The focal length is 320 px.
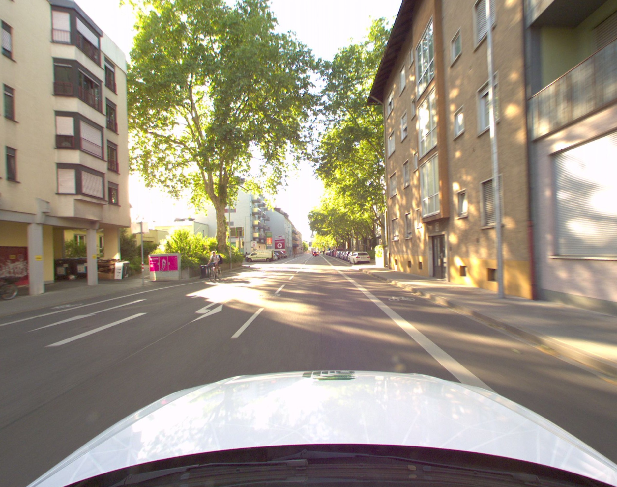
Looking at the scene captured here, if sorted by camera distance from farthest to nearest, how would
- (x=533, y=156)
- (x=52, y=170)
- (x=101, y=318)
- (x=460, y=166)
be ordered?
1. (x=52, y=170)
2. (x=460, y=166)
3. (x=101, y=318)
4. (x=533, y=156)

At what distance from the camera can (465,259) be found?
11243mm

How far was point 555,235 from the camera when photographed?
7161 millimetres

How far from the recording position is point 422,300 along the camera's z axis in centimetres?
899

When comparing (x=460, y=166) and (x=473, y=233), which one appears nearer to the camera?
(x=473, y=233)

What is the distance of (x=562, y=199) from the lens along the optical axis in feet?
22.7

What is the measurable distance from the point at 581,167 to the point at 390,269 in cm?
1552

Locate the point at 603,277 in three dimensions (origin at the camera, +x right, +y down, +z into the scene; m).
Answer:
(5.71, 0.66, 5.87)

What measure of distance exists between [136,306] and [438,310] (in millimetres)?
8703

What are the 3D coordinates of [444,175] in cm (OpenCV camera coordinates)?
(547, -266, 1257)

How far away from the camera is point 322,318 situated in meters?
7.01

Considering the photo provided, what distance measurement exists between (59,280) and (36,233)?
6.46 m

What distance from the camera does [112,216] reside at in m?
21.2

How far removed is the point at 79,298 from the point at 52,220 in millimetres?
5288

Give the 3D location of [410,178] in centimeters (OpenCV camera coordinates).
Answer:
(569, -350, 1737)

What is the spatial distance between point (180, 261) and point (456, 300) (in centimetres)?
2000

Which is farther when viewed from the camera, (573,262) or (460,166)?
(460,166)

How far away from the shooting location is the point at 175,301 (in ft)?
34.9

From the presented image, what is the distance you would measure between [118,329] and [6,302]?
9879 mm

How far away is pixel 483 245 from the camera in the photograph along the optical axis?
1003cm

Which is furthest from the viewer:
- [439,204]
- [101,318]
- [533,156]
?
[439,204]

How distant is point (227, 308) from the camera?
340 inches
